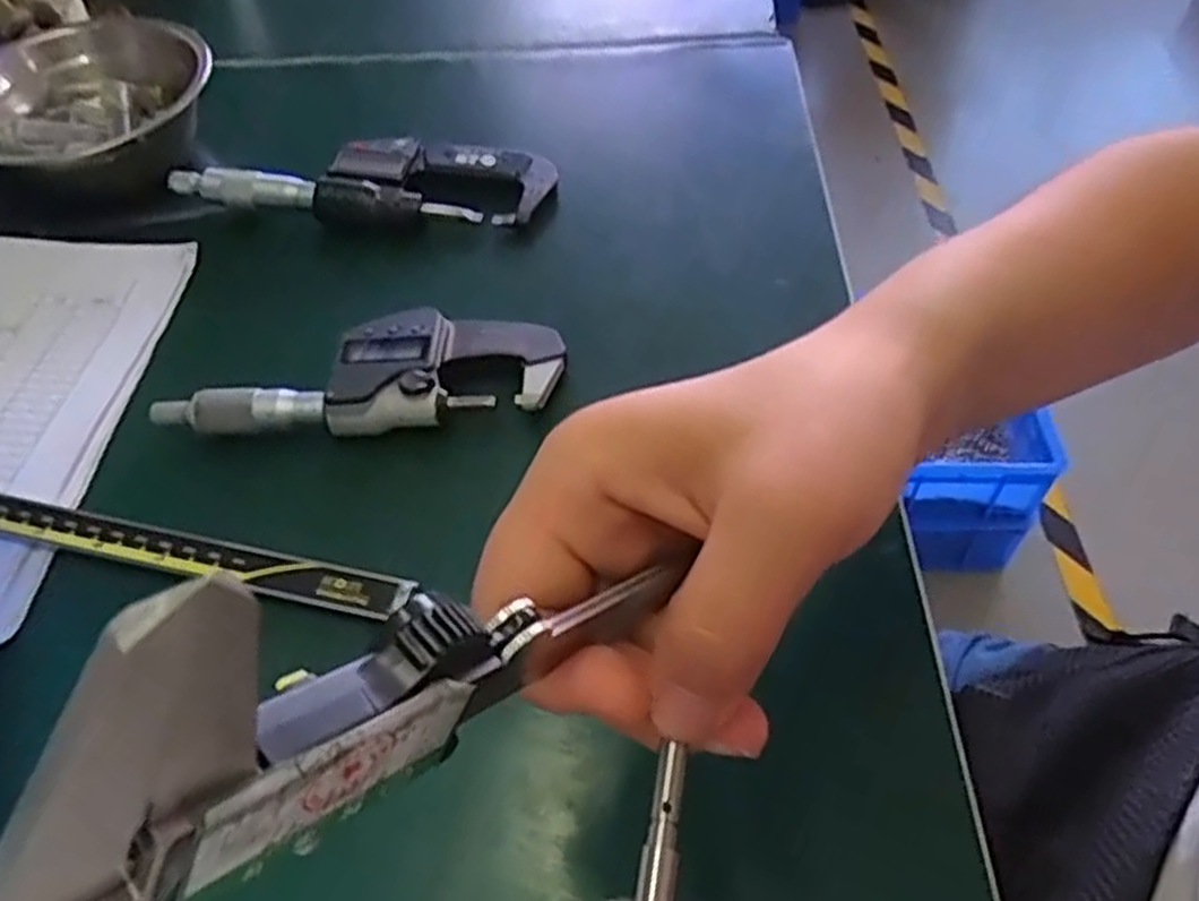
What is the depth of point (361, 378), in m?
0.355
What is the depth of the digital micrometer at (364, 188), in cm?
44.3
